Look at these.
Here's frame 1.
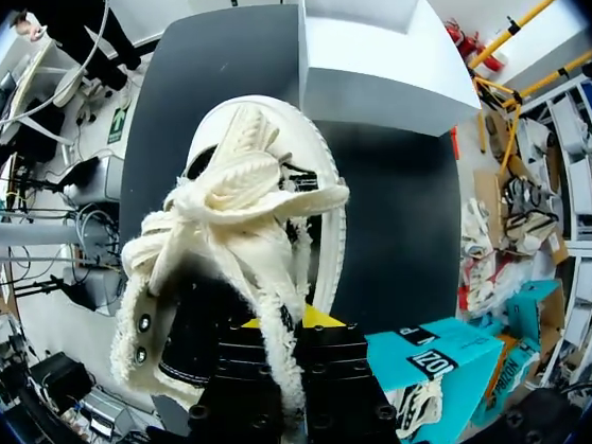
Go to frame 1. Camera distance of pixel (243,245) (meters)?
0.086 m
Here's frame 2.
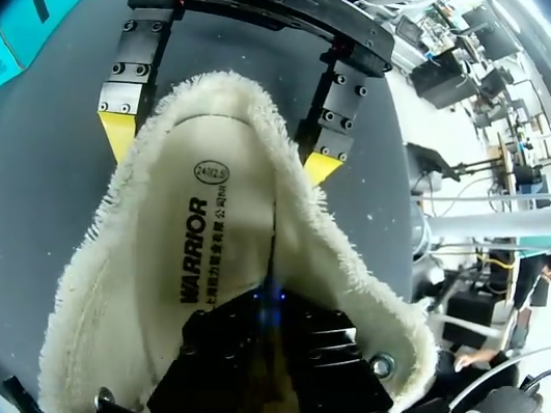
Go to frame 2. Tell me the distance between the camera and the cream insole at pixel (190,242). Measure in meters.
0.097 m
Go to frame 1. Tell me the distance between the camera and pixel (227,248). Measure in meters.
0.086 m
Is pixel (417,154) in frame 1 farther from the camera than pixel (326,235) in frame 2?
yes
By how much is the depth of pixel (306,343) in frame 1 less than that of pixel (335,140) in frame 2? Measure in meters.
0.026 m
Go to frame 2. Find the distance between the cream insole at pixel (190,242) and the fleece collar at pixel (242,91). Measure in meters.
0.074 m
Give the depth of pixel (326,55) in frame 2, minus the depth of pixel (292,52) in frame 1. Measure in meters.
-0.272 m
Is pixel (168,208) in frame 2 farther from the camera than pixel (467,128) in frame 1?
no
